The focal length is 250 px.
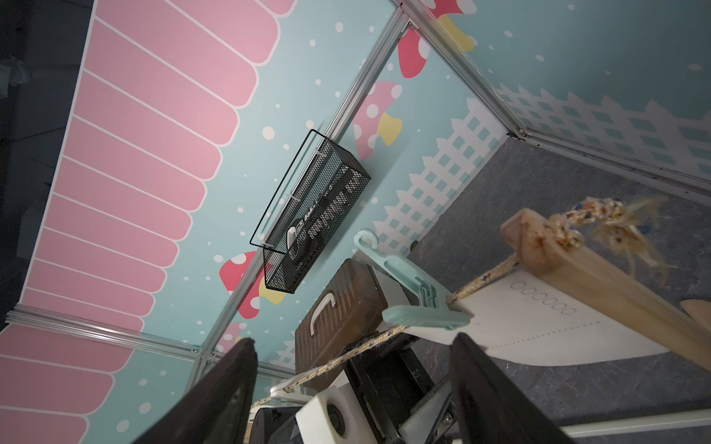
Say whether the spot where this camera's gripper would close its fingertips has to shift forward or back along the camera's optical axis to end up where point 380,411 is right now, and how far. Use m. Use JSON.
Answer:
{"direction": "forward", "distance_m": 0.093}

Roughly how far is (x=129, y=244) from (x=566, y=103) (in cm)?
111.8

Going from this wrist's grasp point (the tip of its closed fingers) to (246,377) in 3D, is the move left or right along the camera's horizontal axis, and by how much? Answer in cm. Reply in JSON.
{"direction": "left", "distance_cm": 3.6}

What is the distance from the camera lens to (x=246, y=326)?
3.053ft

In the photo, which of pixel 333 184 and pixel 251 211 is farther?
pixel 251 211

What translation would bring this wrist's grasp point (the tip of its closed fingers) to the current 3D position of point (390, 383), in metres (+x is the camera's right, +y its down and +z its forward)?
(0.033, 0.082, 0.114)

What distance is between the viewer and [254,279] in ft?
2.755

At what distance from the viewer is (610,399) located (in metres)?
0.359

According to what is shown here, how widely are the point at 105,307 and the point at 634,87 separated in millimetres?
1335

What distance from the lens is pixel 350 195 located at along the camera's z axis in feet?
1.885

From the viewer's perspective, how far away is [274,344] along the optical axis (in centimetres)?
99.8

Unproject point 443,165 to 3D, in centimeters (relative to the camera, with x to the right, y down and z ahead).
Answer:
(28.6, -14.0, 75.8)

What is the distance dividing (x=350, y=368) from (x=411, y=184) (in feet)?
2.044

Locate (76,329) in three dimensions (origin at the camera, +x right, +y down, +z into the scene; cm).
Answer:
(-84.4, 33.0, 76.6)

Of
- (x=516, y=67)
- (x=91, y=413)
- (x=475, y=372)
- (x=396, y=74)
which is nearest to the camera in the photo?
(x=475, y=372)

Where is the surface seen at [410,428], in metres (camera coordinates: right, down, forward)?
(0.043, 0.141, 0.176)

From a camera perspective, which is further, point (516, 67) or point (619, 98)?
point (516, 67)

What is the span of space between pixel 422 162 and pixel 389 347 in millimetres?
604

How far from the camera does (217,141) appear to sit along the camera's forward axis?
63.3 cm

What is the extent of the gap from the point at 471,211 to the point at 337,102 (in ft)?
1.507

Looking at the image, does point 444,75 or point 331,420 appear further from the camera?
point 444,75

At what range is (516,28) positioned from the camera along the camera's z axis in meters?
0.395

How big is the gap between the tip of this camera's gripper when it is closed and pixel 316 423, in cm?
8.5

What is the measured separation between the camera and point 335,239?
82.1 centimetres

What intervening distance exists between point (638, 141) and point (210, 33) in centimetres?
84.2

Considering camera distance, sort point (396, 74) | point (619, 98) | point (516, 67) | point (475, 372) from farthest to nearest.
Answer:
point (396, 74), point (516, 67), point (619, 98), point (475, 372)

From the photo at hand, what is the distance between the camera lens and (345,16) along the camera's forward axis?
55.0 cm
